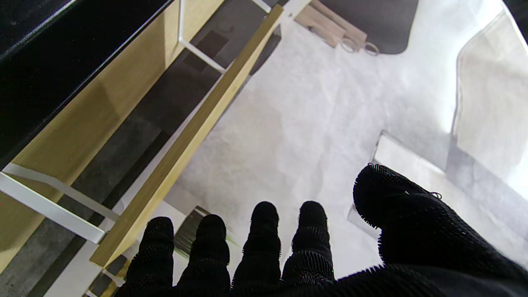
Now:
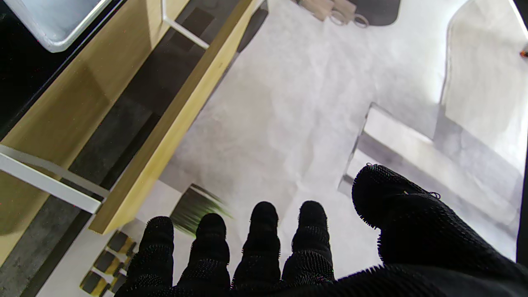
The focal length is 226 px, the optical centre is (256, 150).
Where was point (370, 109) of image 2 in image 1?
[381, 136]
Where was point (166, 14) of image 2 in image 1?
[181, 36]
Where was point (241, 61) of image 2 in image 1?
[253, 83]
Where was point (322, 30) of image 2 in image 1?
[333, 56]
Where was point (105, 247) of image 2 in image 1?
[103, 270]
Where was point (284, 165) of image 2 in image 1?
[291, 190]
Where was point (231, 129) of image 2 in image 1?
[239, 151]
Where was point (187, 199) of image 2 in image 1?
[191, 222]
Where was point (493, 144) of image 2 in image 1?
[506, 178]
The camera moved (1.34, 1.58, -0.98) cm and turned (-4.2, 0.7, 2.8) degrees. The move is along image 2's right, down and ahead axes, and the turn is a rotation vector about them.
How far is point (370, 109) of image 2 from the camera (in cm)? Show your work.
In image 1: (381, 136)
Lens distortion: small
With the camera's turn undone = (381, 136) rotated by (4.2, -0.7, -2.8) degrees = (377, 113)
Parallax in x = 377 − 370 = 7 px, too small to triangulate
Estimated depth ≈ 63.0 cm
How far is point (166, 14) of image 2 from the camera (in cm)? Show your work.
In image 1: (181, 36)
Lens distortion: small
With the camera's turn undone = (181, 36) rotated by (4.2, -0.7, -2.8) degrees = (169, 18)
Parallax in y = 18 − 14 = 4 px, too small to triangulate
Estimated depth ≈ 48.3 cm
